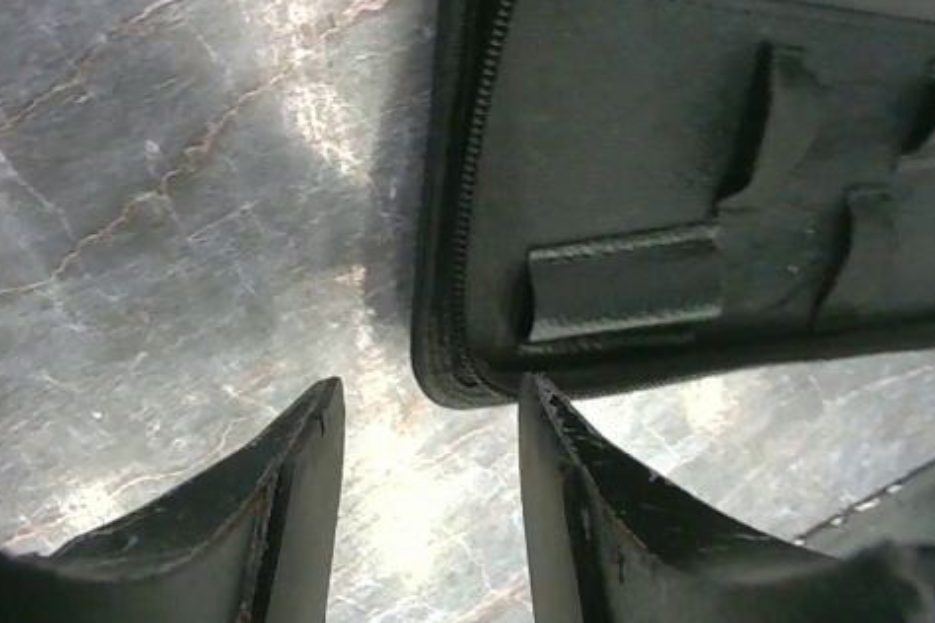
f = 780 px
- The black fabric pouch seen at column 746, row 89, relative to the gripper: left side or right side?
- Right, that's it.
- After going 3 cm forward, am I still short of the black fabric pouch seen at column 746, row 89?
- yes
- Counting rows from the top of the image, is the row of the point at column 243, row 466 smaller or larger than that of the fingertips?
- The row number is larger for the point at column 243, row 466.
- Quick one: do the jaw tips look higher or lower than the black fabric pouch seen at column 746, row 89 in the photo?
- In the photo, the jaw tips appear lower than the black fabric pouch seen at column 746, row 89.
